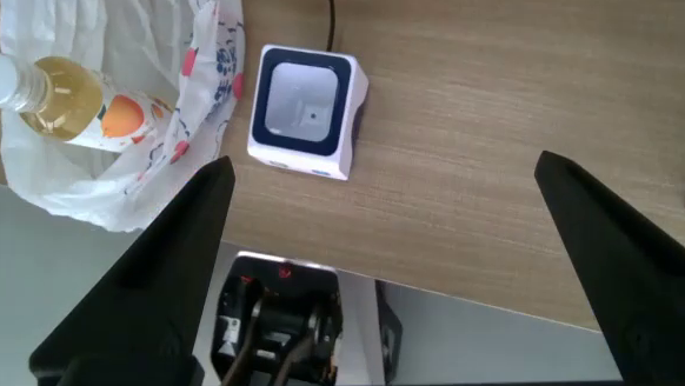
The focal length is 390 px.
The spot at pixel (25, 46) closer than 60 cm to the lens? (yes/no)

yes

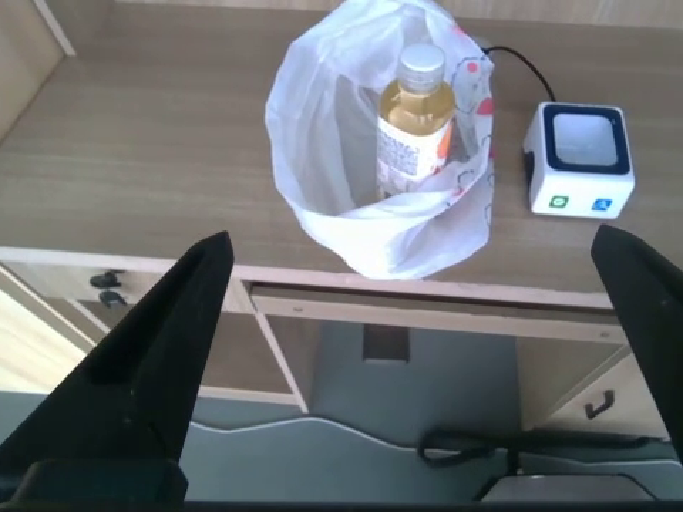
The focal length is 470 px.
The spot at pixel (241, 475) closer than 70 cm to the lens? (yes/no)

no

